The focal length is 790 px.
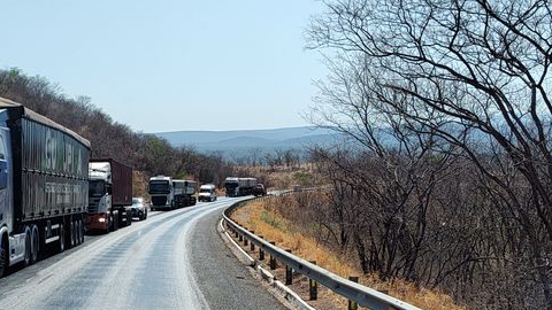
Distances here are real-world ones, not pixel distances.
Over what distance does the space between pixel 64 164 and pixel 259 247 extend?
7.02 metres

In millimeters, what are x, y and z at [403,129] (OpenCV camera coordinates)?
(2992, -582, 20136)

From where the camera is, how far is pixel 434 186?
72.9ft

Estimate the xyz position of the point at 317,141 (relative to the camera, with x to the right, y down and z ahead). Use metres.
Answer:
(1.20, -0.37, 24.74)

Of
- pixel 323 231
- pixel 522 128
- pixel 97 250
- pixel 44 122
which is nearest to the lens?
pixel 522 128

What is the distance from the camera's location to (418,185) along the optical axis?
21845 millimetres

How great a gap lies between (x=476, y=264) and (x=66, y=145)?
43.4 ft

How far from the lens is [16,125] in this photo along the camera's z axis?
19043mm

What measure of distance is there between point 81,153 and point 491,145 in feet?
55.4

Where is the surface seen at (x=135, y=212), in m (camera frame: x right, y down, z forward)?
(-9.72, 3.99, 54.07)

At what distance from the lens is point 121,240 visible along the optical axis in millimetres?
33701

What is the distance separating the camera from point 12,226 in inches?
712

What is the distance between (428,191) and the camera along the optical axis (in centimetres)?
2119

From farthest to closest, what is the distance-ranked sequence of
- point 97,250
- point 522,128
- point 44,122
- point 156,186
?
point 156,186
point 97,250
point 44,122
point 522,128

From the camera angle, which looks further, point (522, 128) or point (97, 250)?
point (97, 250)

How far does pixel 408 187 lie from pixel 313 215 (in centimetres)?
2579

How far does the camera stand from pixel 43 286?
51.5 ft

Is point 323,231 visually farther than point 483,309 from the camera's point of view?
Yes

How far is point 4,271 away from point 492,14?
37.8ft

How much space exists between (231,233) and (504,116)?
2062 cm

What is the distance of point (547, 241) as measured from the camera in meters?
18.6

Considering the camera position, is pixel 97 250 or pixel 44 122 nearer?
pixel 44 122

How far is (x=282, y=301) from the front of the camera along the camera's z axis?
14.4 m
